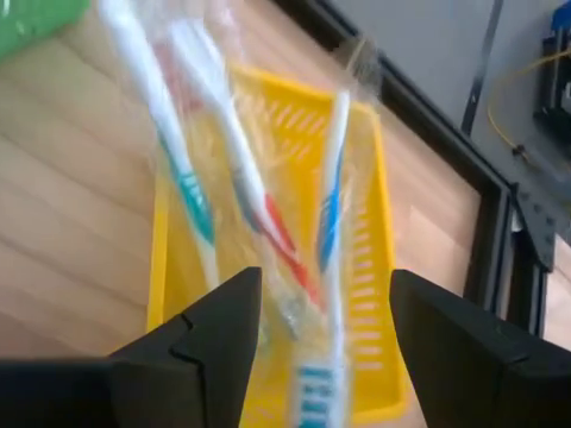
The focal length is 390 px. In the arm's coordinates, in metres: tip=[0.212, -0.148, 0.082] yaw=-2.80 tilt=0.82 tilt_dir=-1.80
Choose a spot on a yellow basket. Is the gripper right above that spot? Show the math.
Yellow basket: pixel (378, 214)
Spot straight below the gripper: (215, 307)
Offset right in the picture ~ 0.065 m
Offset up in the picture ~ 0.045 m
Picture right, in the arm's axes = (cos(yaw), sin(yaw)) = (cos(-2.80), sin(-2.80)) = (-0.942, -0.335)
Picture up, in the arm's axes = (-sin(yaw), cos(yaw)) = (0.335, -0.942)
Move = offset right * picture right + offset up * picture up = 0.065 * (-0.942, -0.335) + 0.045 * (0.335, -0.942) = (-0.046, -0.064) m
Target = tip + move = (0.212, -0.148) + (-0.046, -0.064) = (0.166, -0.212) m
Distance to move = sqrt((-0.046)**2 + (-0.064)**2) = 0.079 m
Lined up (within 0.02 m)? 0.079 >= 0.02, so no
